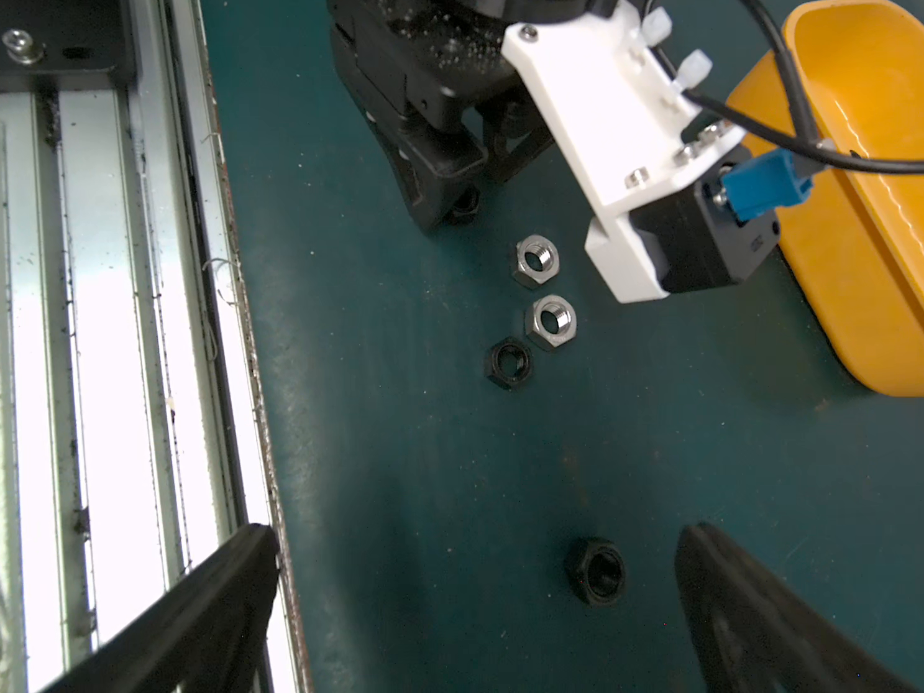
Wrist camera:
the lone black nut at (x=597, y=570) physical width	28mm
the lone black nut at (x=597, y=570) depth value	194mm
